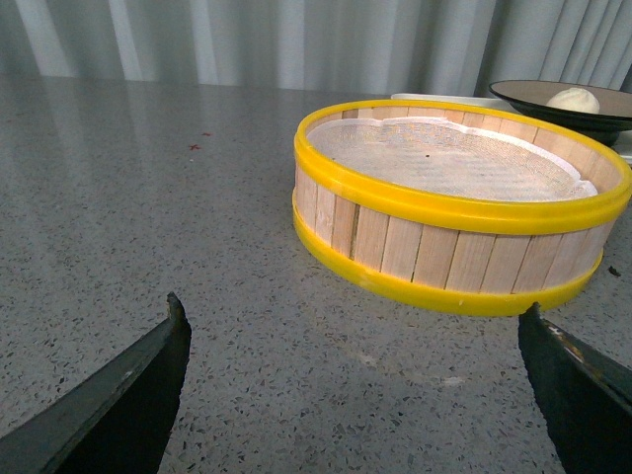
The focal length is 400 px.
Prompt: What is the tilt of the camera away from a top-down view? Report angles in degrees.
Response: 59 degrees.

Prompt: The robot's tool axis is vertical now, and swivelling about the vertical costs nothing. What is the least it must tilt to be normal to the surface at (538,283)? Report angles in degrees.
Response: 89 degrees.

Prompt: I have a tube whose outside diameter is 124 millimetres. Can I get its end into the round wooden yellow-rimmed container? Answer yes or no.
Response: Yes.

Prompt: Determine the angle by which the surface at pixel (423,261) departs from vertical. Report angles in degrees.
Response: 1 degree.

